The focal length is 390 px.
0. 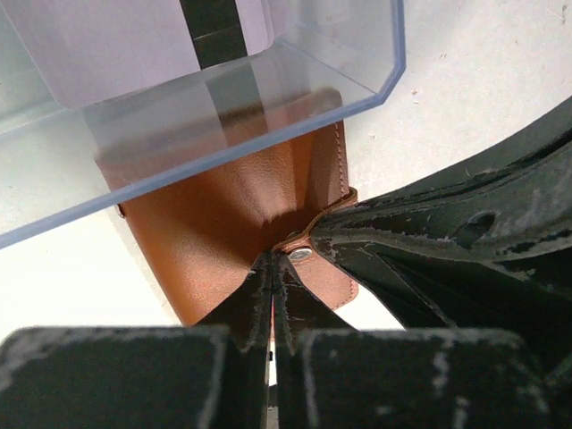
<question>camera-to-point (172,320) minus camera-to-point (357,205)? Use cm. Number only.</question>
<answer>4.1</answer>
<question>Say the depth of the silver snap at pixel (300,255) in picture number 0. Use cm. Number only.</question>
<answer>15.6</answer>
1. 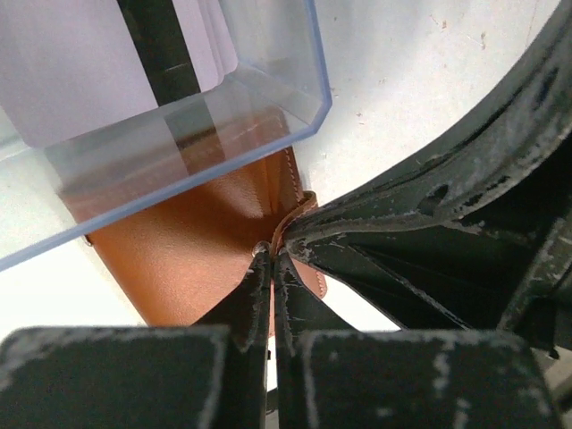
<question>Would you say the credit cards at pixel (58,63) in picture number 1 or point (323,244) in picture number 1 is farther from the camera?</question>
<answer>point (323,244) in picture number 1</answer>
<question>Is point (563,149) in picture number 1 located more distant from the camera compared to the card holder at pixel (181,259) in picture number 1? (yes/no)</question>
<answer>No</answer>
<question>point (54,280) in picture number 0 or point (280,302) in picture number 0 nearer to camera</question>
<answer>point (280,302) in picture number 0</answer>
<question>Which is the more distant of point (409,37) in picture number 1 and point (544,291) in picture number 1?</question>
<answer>point (409,37) in picture number 1</answer>
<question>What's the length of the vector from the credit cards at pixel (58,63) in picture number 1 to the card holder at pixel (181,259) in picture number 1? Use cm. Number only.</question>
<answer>7.7</answer>
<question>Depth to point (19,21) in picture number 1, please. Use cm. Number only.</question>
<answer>8.5</answer>
